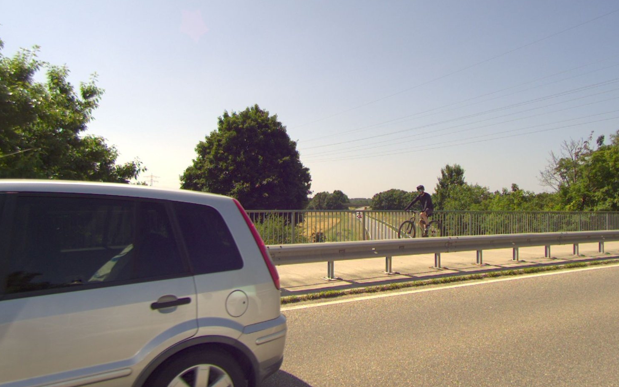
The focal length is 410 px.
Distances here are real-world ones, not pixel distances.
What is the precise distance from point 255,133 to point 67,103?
27736mm

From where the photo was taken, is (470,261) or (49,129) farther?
(49,129)

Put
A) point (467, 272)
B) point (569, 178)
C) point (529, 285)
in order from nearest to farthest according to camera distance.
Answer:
point (529, 285)
point (467, 272)
point (569, 178)

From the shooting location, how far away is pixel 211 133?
130ft

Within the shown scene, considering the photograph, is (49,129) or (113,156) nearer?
(49,129)

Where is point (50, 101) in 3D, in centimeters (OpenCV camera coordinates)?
(-752, -256, 1184)

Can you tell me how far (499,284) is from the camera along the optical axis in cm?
717

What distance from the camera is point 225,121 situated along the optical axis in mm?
40477

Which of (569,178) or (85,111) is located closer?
(85,111)

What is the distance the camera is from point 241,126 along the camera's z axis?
130 ft

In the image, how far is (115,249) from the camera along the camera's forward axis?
11.3ft

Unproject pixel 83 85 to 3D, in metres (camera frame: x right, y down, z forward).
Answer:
(-7.77, -3.55, 14.04)

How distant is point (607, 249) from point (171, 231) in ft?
44.2

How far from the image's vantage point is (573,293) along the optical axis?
6650 millimetres

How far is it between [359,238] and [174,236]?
1316 mm

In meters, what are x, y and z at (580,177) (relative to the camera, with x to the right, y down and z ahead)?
(17.09, -0.99, 26.75)

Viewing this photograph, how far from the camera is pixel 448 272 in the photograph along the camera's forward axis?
7.76 m

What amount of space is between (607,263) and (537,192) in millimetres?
24534

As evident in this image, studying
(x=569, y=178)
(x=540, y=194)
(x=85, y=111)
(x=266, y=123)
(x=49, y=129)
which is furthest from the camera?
(x=266, y=123)

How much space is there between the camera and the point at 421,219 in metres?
13.2

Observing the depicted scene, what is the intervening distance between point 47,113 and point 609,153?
29.9 metres

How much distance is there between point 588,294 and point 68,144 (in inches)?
485

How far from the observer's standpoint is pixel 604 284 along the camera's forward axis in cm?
738
